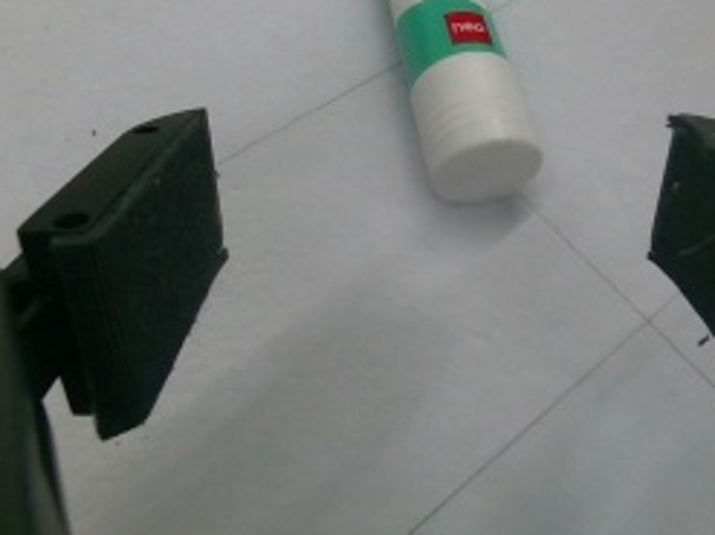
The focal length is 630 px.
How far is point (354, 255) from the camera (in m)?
0.142
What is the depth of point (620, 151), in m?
0.159
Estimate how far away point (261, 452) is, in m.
0.120
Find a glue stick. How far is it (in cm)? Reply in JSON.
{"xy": [470, 114], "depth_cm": 13.6}
